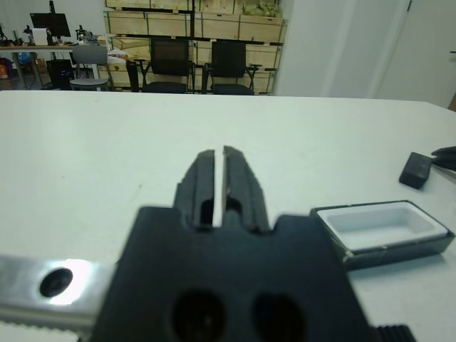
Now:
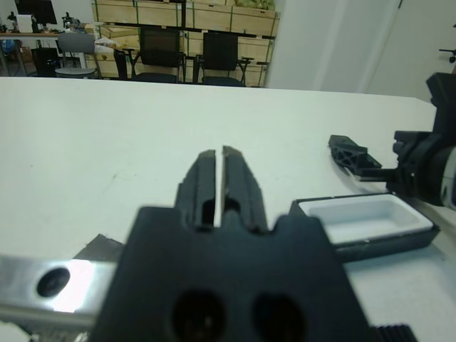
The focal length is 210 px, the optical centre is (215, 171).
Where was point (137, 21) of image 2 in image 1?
[148, 32]
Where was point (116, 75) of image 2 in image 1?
[128, 84]
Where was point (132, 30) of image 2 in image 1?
[143, 41]
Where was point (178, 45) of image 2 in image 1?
[187, 54]
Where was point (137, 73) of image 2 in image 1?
[147, 83]
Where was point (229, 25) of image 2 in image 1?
[237, 33]
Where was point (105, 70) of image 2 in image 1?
[117, 80]
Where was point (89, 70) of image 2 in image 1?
[102, 81]
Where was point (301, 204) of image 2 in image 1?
[319, 213]
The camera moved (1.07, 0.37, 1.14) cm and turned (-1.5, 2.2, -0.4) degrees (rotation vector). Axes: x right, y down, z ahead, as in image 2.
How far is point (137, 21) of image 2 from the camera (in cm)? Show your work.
Same point in image 1: (148, 32)
Lens distortion: small
Without the rotation = (148, 32) rotated by (1.5, -2.2, 0.4) degrees = (139, 22)
Disparity in x = 139 - 137 = 2 px, too small to triangulate
Depth by eye ≈ 239.9 cm
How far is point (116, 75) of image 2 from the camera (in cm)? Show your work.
Same point in image 1: (128, 84)
Lens distortion: small
Without the rotation = (128, 84) rotated by (1.5, -2.2, 0.4) degrees = (118, 75)
Disparity in x = 118 - 116 = 2 px, too small to triangulate
Depth by eye ≈ 231.4 cm
